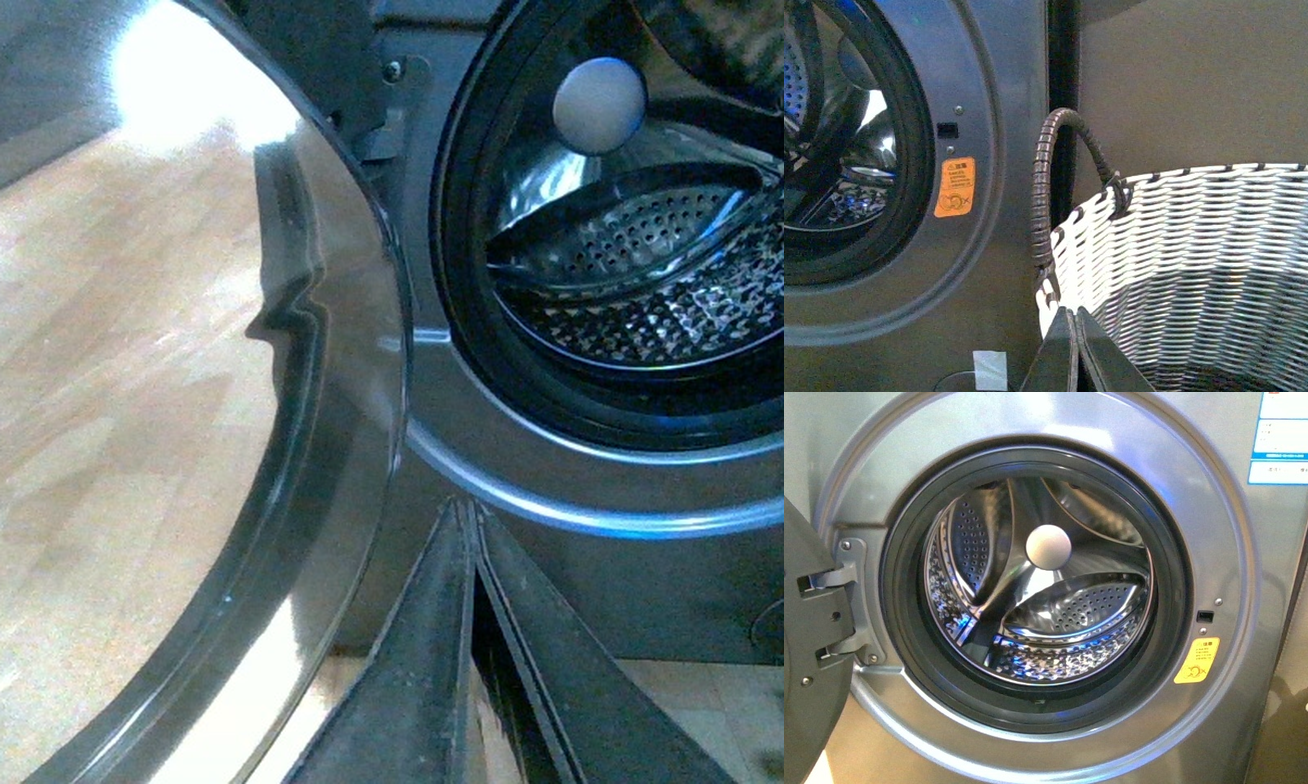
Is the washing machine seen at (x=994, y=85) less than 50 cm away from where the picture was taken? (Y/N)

Y

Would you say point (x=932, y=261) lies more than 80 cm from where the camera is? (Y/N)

N

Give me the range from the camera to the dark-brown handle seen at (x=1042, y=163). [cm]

26.0 cm

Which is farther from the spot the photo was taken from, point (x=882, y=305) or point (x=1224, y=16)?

point (x=882, y=305)

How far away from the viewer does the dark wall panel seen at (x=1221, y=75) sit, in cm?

38.8 cm

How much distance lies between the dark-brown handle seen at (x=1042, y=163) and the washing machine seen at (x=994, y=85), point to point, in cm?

13.5 cm

